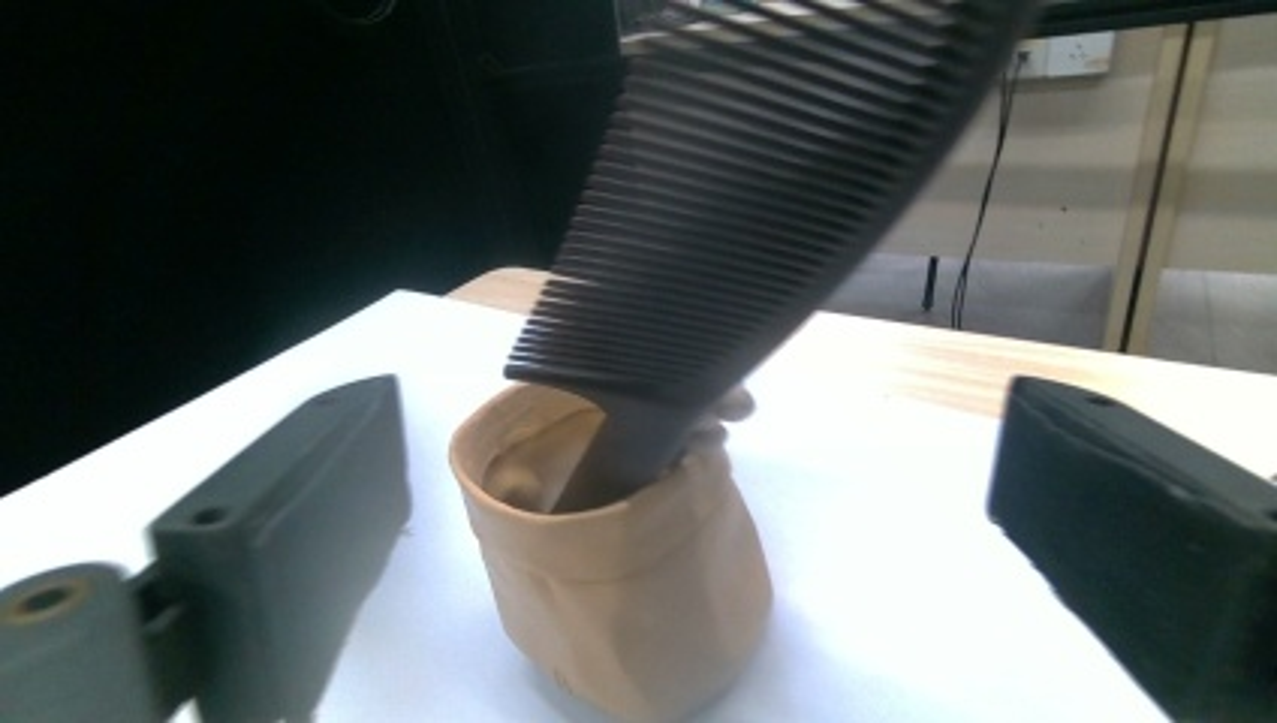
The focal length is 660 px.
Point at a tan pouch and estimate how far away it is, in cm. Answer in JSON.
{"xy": [618, 579], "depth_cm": 15.4}
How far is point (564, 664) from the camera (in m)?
0.176
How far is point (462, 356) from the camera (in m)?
0.405
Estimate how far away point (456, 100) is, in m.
1.359
